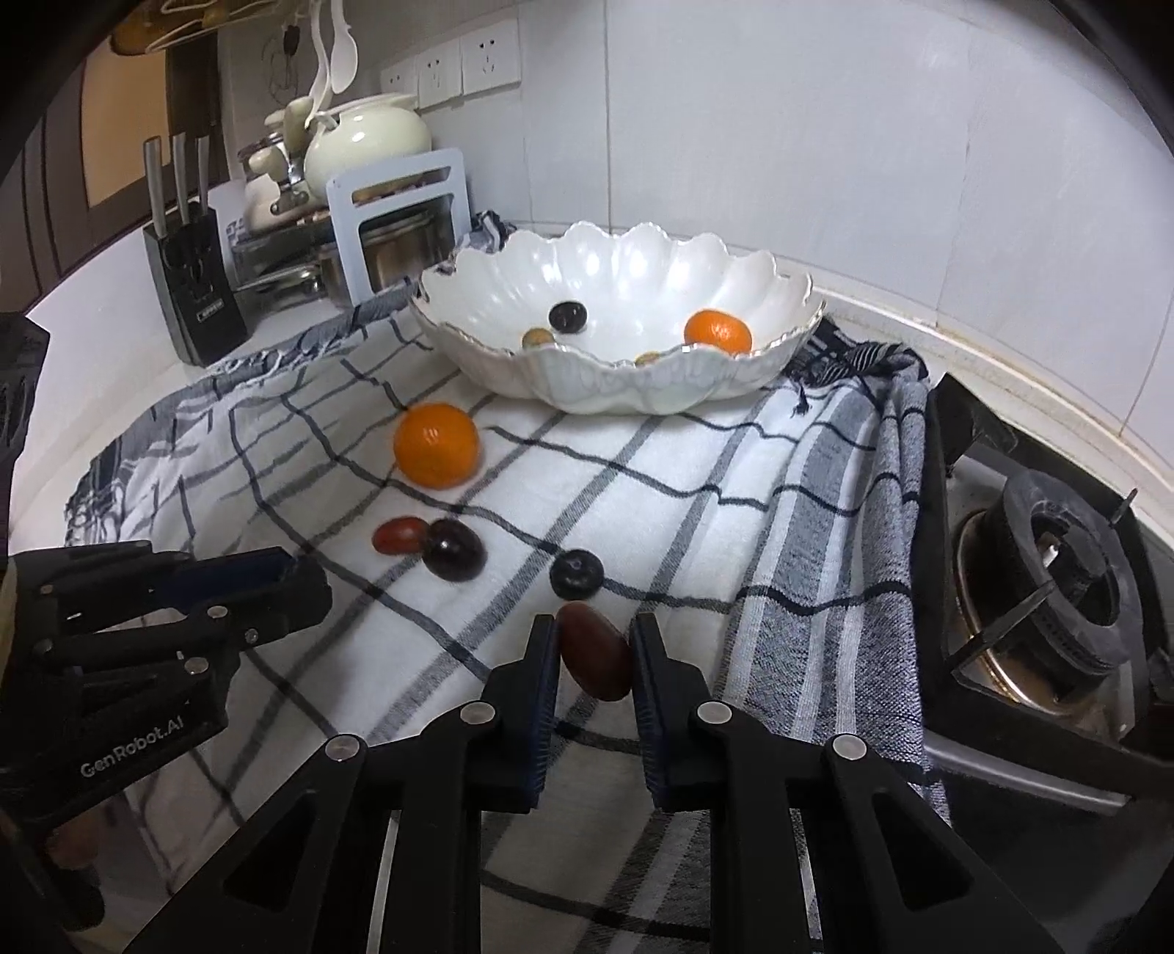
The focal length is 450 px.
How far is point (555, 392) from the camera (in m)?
0.218
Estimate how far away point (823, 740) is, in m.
0.119
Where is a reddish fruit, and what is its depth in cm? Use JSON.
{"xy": [596, 652], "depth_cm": 11.3}
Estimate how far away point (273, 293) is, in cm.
55.2
